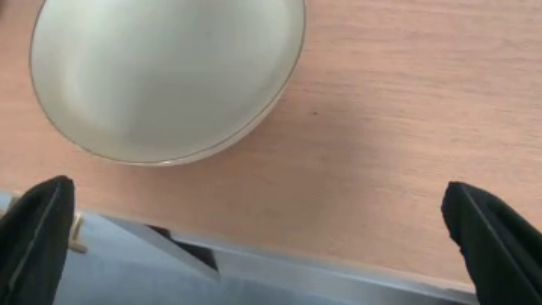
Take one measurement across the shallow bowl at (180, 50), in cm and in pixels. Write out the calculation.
Real span ≈ 13.3 cm
Opposite edges: (30, 50), (301, 50)
Span in the image = 301 − 30 = 271 px
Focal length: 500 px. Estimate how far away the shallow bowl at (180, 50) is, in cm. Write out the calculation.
Distance from the camera = focal length × real span ÷ span in the image = 500 × 13.3 ÷ 271 = 24.5 cm
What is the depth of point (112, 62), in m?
0.251
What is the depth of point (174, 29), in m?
0.247
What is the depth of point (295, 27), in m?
0.225
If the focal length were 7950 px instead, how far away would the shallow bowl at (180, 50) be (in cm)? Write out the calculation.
Distance from the camera = focal length × real span ÷ span in the image = 7950 × 13.3 ÷ 271 = 390.2 cm
